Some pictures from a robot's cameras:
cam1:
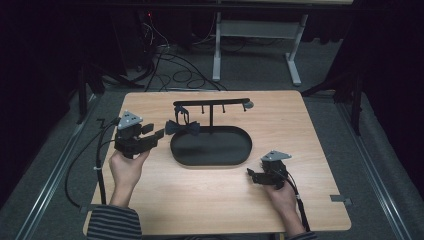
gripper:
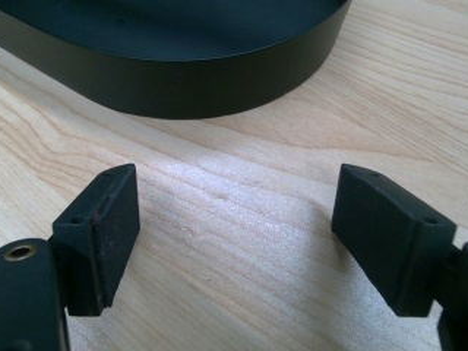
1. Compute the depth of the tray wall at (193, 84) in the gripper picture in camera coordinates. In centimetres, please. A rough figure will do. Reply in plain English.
About 11cm from the camera.
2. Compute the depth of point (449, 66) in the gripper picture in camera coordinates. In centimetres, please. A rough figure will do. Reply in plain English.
It's about 15cm away.
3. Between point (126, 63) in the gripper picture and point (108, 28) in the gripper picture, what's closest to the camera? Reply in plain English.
It's point (126, 63) in the gripper picture.
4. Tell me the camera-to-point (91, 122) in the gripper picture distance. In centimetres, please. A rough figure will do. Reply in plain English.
That's 12cm.
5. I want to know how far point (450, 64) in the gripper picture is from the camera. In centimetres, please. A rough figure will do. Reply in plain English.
The depth is 15cm.
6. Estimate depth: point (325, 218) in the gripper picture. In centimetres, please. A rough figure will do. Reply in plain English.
Approximately 11cm.
